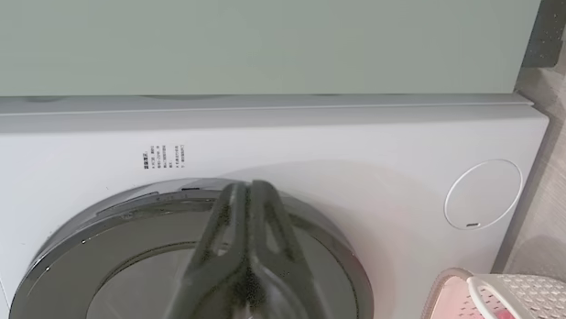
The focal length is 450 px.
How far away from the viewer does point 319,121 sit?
54.3cm

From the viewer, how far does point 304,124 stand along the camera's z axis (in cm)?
53.7

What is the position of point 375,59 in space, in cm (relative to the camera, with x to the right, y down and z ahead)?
(10.6, -11.6, 53.0)

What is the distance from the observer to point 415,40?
530 millimetres

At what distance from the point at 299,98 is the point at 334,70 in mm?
56

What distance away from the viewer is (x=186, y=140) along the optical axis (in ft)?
1.68

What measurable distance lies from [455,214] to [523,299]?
5.53 inches

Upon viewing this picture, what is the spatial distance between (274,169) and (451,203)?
0.26 m

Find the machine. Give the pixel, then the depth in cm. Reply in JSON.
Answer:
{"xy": [210, 159], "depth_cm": 52.9}

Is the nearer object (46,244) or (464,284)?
(46,244)

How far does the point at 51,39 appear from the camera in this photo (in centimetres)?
44.5

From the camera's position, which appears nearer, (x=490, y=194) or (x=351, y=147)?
(x=351, y=147)

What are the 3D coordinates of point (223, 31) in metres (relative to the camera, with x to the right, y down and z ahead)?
(-0.064, -0.137, 0.479)

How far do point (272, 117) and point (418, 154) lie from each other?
198 millimetres

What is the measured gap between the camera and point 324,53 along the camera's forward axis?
51.4 centimetres

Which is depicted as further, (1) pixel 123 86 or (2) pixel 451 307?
(2) pixel 451 307

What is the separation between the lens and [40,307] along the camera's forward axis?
54.2cm

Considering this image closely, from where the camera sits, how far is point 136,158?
0.51 metres
